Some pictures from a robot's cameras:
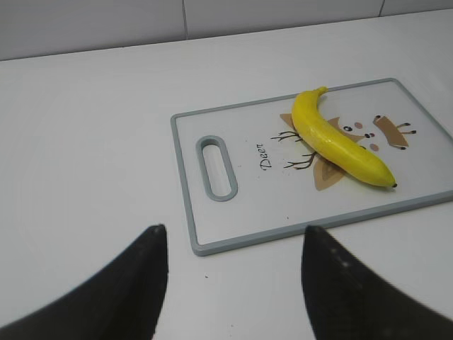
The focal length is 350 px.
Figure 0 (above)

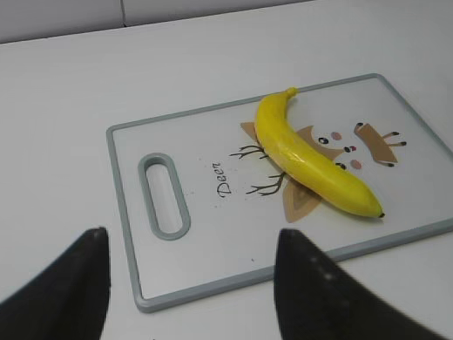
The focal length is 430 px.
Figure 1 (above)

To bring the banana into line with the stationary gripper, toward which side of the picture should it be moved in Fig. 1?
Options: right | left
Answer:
left
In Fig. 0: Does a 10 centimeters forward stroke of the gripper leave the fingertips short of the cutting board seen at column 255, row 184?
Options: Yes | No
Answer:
Yes
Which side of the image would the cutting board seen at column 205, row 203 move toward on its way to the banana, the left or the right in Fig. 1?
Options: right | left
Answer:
right
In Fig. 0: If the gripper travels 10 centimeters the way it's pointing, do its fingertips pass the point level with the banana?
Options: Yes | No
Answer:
No
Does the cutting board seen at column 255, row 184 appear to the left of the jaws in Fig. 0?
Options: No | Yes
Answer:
No
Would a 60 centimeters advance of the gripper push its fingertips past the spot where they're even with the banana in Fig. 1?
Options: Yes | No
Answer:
Yes
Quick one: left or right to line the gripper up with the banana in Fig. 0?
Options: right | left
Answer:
right
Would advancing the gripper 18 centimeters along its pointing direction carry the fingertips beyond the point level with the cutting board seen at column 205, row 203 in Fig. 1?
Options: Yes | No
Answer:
No
